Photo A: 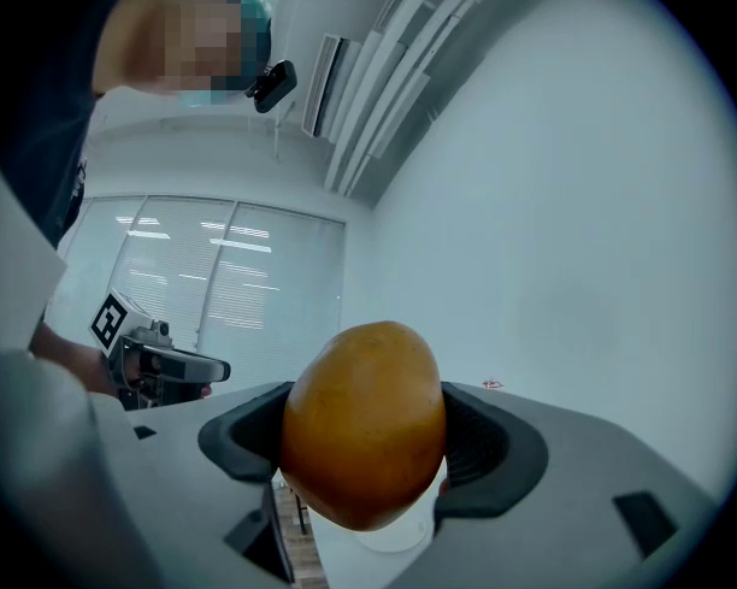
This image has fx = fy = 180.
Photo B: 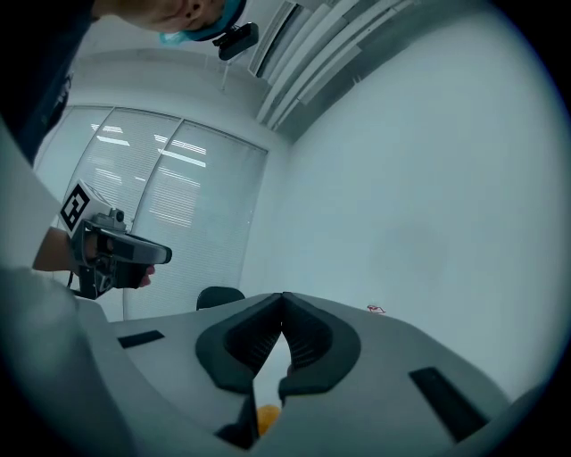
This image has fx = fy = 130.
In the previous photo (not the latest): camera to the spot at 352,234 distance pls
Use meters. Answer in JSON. {"result_m": 1.907}
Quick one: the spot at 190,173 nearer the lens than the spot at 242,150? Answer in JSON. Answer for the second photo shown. {"result": true}
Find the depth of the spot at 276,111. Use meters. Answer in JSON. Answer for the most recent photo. {"result_m": 1.420}
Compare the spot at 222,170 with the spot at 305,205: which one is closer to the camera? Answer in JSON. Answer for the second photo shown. {"result": "spot at 305,205"}
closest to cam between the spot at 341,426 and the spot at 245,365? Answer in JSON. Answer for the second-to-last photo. {"result": "spot at 341,426"}
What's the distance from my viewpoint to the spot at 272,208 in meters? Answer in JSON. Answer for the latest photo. {"result_m": 1.571}
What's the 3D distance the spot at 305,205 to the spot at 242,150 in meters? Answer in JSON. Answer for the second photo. {"result_m": 1.124}
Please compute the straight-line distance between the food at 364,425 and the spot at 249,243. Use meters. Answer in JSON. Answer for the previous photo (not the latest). {"result_m": 1.859}
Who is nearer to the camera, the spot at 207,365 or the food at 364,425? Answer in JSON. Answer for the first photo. {"result": "food at 364,425"}
